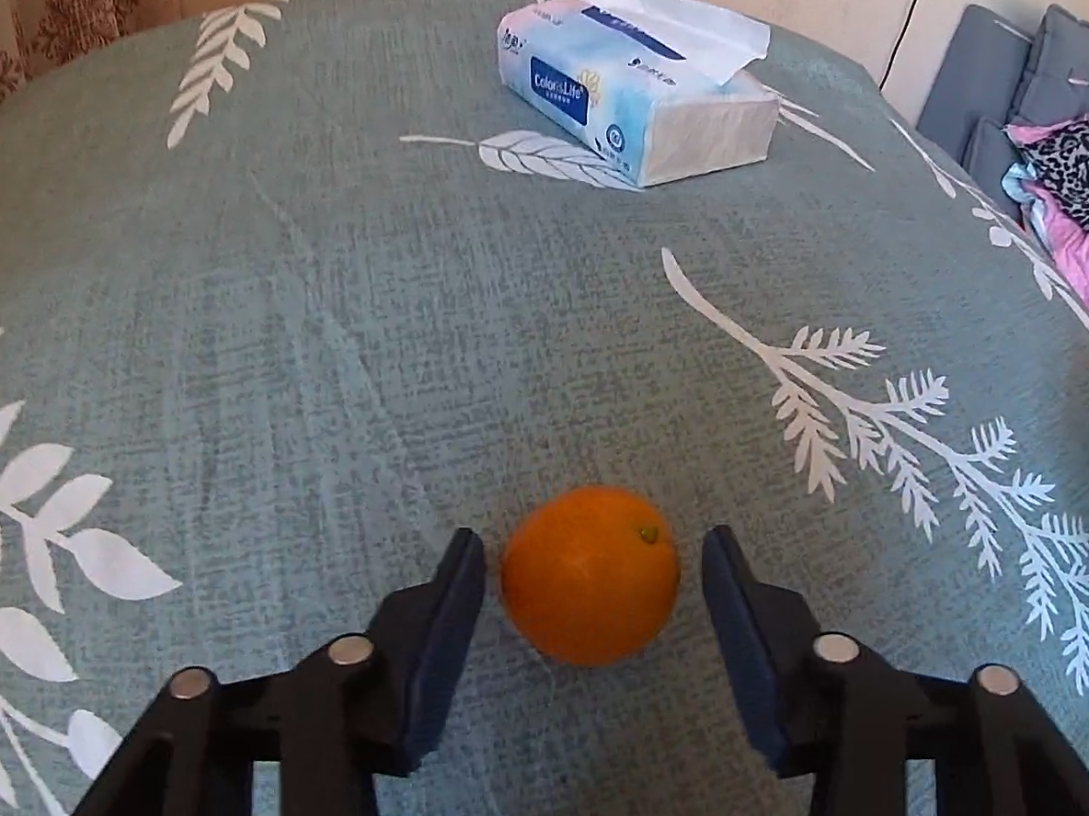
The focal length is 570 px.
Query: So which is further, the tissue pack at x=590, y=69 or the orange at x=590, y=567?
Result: When the tissue pack at x=590, y=69 and the orange at x=590, y=567 are compared by camera distance, the farther is the tissue pack.
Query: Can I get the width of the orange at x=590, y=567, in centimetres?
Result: The real-world width of the orange at x=590, y=567 is close to 3.7 centimeters.
